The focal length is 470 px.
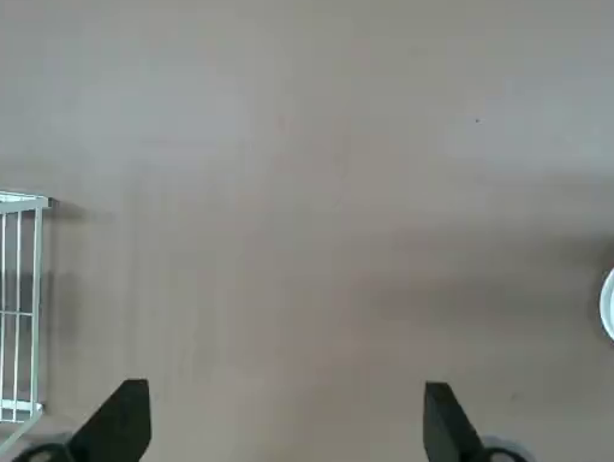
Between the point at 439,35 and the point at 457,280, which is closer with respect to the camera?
the point at 439,35

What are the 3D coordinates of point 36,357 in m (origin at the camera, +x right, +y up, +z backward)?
(-0.381, -0.179, -0.655)

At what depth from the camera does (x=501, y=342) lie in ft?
2.150

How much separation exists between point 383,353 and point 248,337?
193mm

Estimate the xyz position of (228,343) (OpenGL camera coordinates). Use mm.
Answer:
(-110, -158, -655)

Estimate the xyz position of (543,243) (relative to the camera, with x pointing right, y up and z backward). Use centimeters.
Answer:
(32.8, -1.8, -63.9)

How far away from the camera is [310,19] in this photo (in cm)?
60.3

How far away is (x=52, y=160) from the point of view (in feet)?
2.048

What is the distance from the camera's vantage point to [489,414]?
0.668 m

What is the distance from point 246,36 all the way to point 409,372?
50.8cm

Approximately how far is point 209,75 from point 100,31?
0.150 m

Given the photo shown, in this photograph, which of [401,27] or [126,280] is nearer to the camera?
[401,27]

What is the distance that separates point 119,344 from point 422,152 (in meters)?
0.496

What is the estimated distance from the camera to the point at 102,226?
2.083 ft

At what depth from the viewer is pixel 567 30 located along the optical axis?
0.605 m

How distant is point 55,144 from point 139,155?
0.112m

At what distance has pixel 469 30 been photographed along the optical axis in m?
0.605

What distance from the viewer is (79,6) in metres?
0.601

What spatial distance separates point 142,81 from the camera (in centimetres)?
61.2

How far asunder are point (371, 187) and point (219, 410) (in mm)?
384
